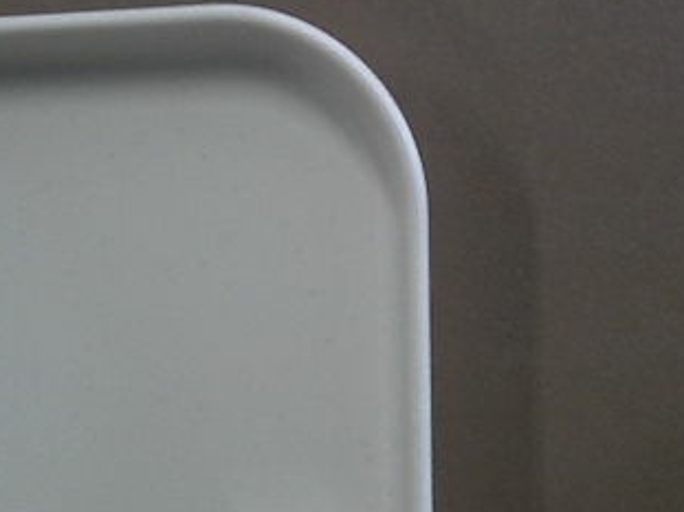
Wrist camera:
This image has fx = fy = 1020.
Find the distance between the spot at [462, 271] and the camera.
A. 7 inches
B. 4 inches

A

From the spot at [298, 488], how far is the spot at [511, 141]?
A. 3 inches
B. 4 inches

A

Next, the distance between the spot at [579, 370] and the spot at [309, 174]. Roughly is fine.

2 inches.

